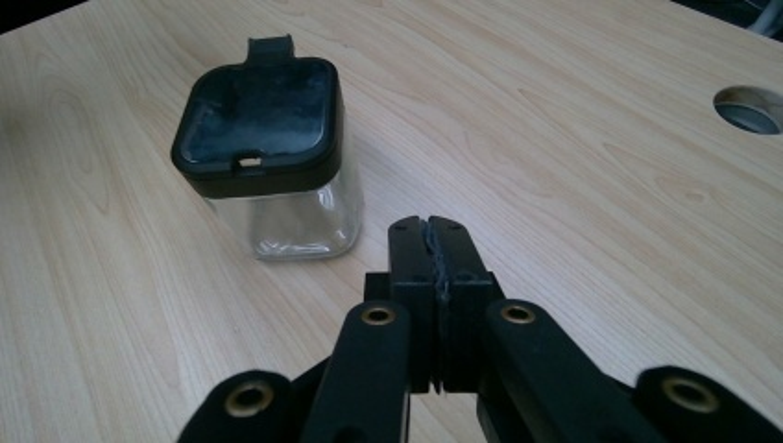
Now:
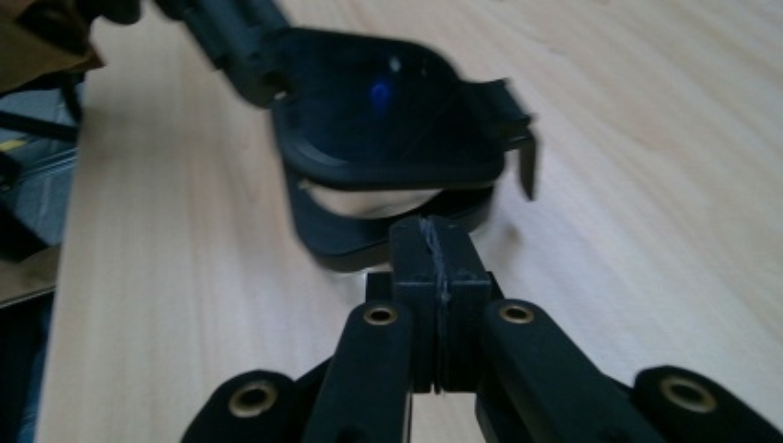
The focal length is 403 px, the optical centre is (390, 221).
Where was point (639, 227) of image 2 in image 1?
[421, 157]
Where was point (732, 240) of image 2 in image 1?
[481, 150]
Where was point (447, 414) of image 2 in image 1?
[300, 322]
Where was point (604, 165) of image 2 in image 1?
[393, 120]
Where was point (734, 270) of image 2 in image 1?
[483, 169]
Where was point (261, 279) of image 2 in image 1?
[124, 273]
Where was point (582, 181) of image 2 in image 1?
[378, 135]
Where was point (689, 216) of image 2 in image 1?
[453, 141]
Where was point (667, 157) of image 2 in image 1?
[435, 105]
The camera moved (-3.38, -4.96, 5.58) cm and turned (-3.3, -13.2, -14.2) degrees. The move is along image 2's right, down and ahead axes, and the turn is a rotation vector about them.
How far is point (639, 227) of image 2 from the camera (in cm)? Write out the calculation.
In image 1: (421, 157)
Lens distortion: small
Corrected for the turn = (421, 157) rotated by (3.3, 13.2, 14.2) degrees = (537, 151)
Disparity in x = 537 - 639 = -102 px
Pixels from centre = 537 - 390 = 147 px
Depth = (focal length · move right - pixels from centre · move ahead) / disparity = (403 · (-3.38) - 147 · 5.58) / (-102) = (-1362.14 - 820.26) / (-102) = -2182.4 / (-102) = 21.4 cm
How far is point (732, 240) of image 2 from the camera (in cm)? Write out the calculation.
In image 1: (481, 150)
Lens distortion: small
Corrected for the turn = (481, 150) rotated by (3.3, 13.2, 14.2) degrees = (606, 158)
Disparity in x = 606 - 732 = -126 px
Pixels from centre = 606 - 390 = 216 px
Depth = (focal length · move right - pixels from centre · move ahead) / disparity = (403 · (-3.38) - 216 · 5.58) / (-126) = (-1362.14 - 1205.28) / (-126) = -2567.42 / (-126) = 20.4 cm
